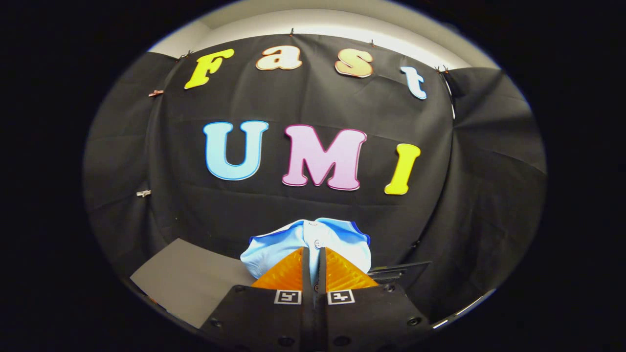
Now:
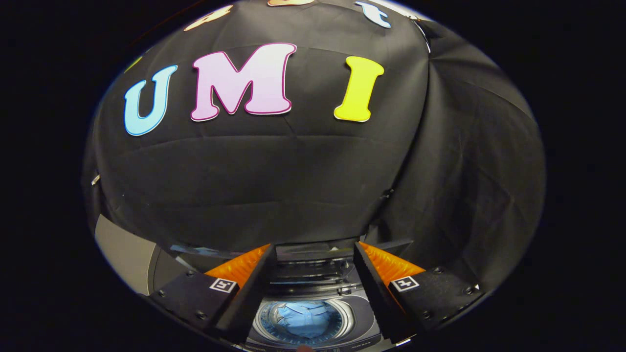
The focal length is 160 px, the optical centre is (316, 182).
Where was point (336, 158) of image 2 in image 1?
[383, 220]
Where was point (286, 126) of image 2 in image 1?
[353, 199]
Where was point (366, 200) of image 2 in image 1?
[399, 249]
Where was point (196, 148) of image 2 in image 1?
[280, 205]
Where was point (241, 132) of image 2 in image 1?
[319, 199]
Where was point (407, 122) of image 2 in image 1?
[432, 190]
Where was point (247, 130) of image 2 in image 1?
[324, 198]
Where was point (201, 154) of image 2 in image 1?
[284, 210]
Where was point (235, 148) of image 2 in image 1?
[314, 210]
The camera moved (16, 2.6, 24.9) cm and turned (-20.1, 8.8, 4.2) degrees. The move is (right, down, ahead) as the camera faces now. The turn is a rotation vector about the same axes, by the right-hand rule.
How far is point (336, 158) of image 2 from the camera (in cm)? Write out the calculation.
Same point in image 1: (383, 220)
Lens distortion: too large to triangulate
Depth ≈ 62.1 cm
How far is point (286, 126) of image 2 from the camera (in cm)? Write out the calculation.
Same point in image 1: (353, 199)
Lens distortion: too large to triangulate
Depth ≈ 50.3 cm
